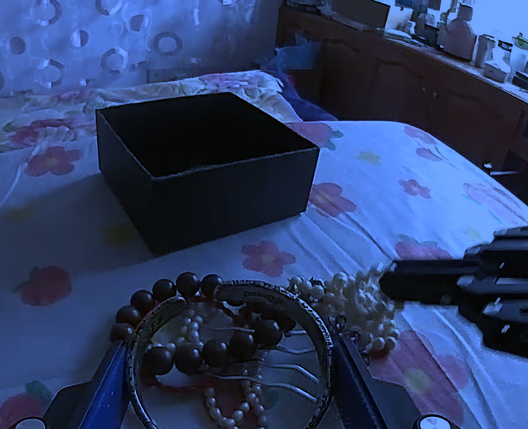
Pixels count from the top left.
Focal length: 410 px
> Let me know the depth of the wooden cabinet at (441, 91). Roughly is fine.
143 centimetres
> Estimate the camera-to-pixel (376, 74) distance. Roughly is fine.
170 centimetres
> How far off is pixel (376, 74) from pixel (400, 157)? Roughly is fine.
141 centimetres
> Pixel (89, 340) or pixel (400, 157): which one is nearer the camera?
pixel (89, 340)
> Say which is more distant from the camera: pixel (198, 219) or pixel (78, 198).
pixel (78, 198)
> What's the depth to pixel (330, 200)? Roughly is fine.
34 centimetres
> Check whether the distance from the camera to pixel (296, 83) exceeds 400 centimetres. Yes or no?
no
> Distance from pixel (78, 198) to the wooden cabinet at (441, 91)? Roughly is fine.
147 centimetres
